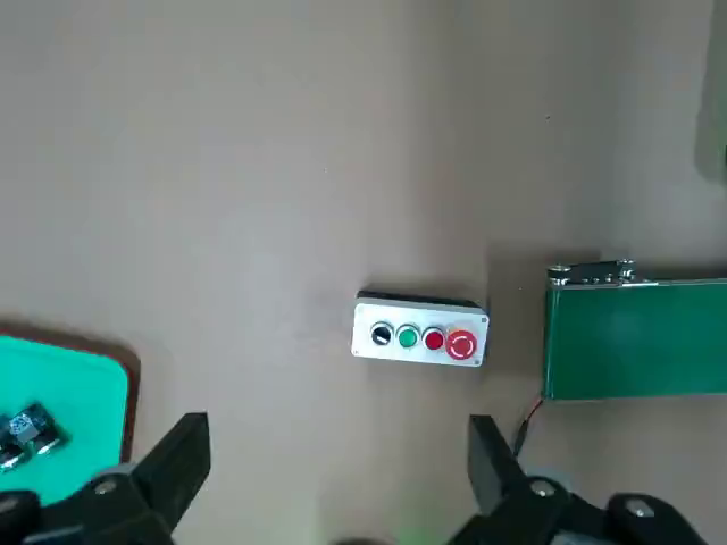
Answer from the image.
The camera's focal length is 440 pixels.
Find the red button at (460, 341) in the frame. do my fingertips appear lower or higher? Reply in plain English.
In the frame, the fingertips appear lower than the red button at (460, 341).
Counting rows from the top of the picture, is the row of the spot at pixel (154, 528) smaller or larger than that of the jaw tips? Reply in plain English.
The row number is larger for the spot at pixel (154, 528).
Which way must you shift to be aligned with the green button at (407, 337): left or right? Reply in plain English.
My answer: right.
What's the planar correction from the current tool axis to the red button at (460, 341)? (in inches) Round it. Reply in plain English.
It's 5 inches right and 3 inches down in the gripper's frame.
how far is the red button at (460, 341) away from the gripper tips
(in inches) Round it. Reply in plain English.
Around 16 inches, I'd say.
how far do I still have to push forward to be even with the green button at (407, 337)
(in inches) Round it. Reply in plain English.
Roughly 15 inches ahead of the tips.
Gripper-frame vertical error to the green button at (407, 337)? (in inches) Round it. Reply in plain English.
Move 3 inches down.
